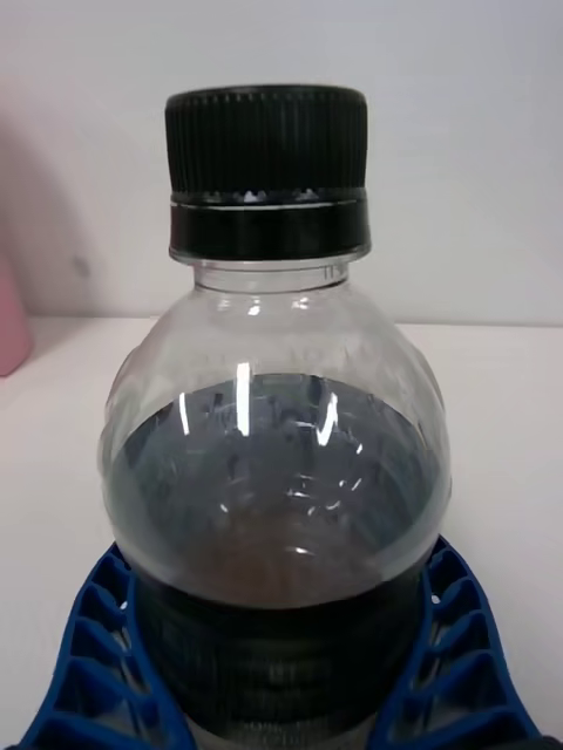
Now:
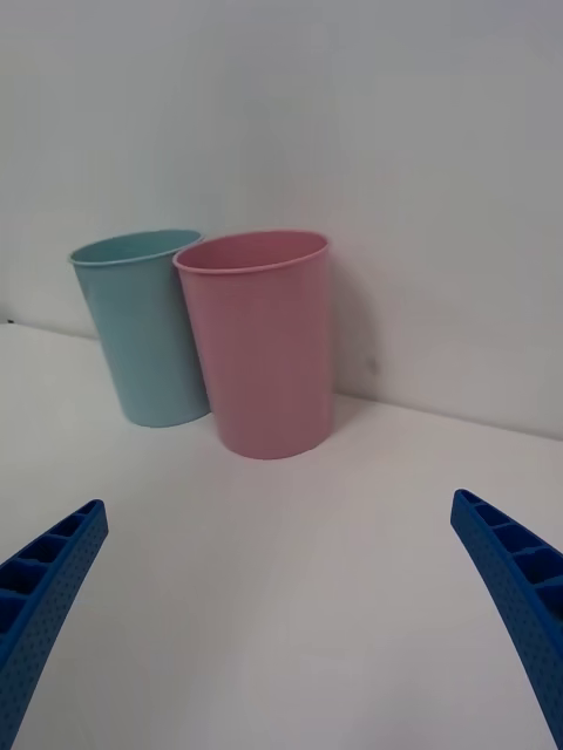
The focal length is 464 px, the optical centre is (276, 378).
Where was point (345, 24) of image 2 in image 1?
out of view
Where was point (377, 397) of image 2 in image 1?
[94, 311]
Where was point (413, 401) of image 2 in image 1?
[140, 307]
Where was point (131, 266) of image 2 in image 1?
out of view
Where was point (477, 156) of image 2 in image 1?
out of view
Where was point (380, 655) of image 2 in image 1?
[35, 672]
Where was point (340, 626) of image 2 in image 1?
out of view
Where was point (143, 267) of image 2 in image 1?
out of view
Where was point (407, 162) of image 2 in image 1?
out of view
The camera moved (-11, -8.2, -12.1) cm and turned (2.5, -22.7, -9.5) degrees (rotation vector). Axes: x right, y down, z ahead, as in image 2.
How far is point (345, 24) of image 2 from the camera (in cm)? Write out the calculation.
In image 1: out of view, so can't triangulate
Depth by eye ≈ 42.4 cm
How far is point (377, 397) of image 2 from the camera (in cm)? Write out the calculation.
In image 1: (94, 311)
Lens distortion: small
Corrected for the turn = (94, 311) rotated by (-2.5, 22.7, 9.5) degrees = (297, 323)
Disparity in x = 297 − 377 = -80 px
Pixels from centre = 297 − 276 = 21 px
Depth = (focal length × move right − pixels from centre × move ahead) / disparity = (464 × (-11) − 21 × (-12.1)) / (-80) = (-5104 − (-254.1)) / (-80) = -4849.9 / (-80) = 60.6 cm
